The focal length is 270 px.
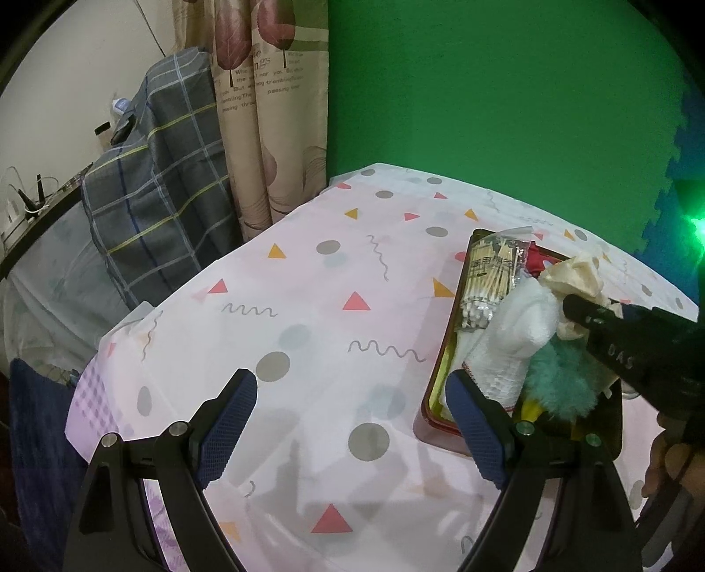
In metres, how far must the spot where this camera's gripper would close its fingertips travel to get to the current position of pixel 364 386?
0.096

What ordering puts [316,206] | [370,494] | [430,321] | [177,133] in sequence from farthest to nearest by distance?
1. [177,133]
2. [316,206]
3. [430,321]
4. [370,494]

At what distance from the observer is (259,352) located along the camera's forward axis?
243 millimetres

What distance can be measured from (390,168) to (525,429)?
0.579 m

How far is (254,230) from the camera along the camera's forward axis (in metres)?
0.529

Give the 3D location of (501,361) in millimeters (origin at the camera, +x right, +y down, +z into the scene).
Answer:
(93, 39, 145)

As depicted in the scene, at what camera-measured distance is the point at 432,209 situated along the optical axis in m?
0.410

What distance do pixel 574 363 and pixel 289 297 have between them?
0.920ft

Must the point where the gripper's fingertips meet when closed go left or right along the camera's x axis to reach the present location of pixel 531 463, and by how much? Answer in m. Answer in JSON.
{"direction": "right", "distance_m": 0.050}

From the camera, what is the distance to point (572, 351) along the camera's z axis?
0.157 metres

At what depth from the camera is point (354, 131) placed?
0.570m

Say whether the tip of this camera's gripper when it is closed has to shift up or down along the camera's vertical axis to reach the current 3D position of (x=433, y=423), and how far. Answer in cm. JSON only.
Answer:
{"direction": "down", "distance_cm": 4.4}

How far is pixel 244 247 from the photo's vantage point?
0.360m

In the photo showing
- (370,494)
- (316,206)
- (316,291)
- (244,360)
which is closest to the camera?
(370,494)

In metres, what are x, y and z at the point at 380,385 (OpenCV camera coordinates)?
(0.024, 0.073, 0.217)

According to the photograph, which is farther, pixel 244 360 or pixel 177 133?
pixel 177 133

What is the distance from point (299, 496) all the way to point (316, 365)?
114 mm

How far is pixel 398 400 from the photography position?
0.680ft

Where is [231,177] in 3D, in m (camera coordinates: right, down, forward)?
(-0.235, -0.240, 0.462)

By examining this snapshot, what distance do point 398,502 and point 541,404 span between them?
4.73 inches

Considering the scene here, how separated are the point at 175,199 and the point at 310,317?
514mm

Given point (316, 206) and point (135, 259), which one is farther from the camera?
point (135, 259)

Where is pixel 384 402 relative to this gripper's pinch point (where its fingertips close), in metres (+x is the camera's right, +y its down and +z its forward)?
(0.028, 0.049, 0.076)

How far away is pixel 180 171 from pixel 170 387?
572 mm

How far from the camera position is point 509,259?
0.748 feet

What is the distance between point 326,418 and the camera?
0.200 meters

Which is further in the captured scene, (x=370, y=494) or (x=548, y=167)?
(x=548, y=167)
